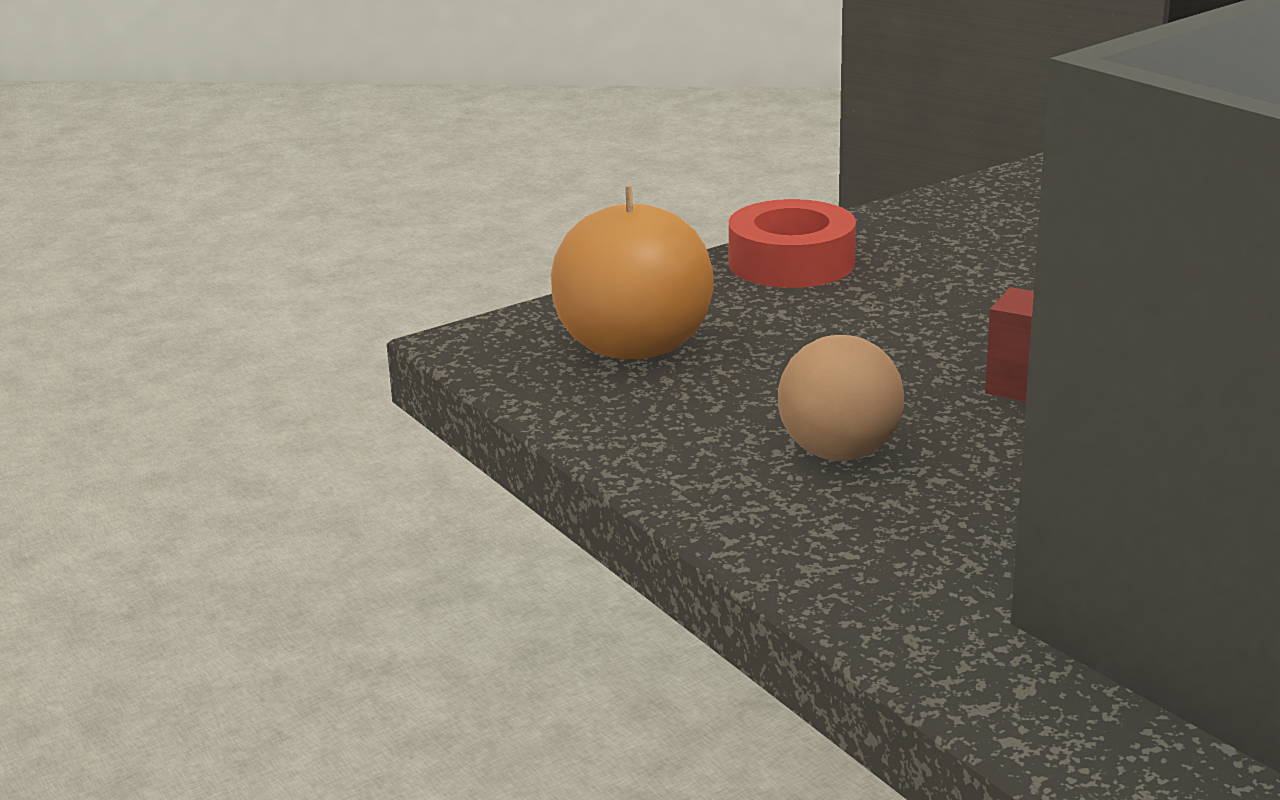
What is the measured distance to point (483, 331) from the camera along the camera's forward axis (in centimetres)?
74.5

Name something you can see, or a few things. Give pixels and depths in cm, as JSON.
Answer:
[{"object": "ball", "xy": [841, 397], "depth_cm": 61.4}]

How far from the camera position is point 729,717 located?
1939 millimetres

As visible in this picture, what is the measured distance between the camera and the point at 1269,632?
0.471 metres

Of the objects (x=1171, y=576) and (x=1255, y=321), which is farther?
(x=1171, y=576)

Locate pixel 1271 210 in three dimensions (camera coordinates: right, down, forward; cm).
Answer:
(14.6, -4.4, 43.2)

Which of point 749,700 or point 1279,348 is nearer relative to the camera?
point 1279,348

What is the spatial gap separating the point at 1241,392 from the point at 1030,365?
68 millimetres

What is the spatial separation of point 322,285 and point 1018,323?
2440 millimetres

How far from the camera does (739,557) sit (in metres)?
0.585

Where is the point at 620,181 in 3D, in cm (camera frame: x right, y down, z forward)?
(-3.6, -39.9, 340.7)

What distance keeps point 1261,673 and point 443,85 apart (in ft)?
11.887

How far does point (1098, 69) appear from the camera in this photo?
46.2 cm

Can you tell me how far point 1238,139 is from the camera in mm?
434

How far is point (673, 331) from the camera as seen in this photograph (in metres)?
0.695

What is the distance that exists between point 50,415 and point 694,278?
6.909ft

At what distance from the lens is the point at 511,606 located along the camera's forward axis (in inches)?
84.33

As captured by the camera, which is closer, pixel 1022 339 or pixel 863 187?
pixel 1022 339
